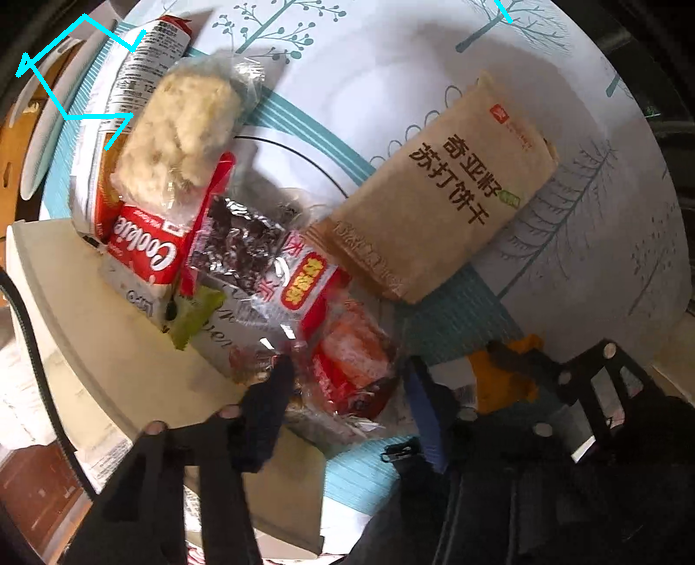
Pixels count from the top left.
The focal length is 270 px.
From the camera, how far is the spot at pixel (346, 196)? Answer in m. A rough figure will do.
0.12
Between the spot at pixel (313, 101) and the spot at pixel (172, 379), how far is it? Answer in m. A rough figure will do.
0.18
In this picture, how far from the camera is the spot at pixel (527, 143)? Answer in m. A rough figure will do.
0.10
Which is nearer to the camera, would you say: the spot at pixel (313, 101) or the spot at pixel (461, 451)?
spot at pixel (461, 451)
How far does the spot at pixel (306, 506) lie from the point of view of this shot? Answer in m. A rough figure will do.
0.14
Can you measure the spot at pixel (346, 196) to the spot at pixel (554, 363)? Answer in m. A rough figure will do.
0.13
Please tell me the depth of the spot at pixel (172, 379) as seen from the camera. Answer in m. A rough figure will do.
0.14
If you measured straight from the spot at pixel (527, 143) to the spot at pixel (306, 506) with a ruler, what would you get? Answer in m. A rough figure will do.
0.25
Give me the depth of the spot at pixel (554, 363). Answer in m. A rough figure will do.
0.10
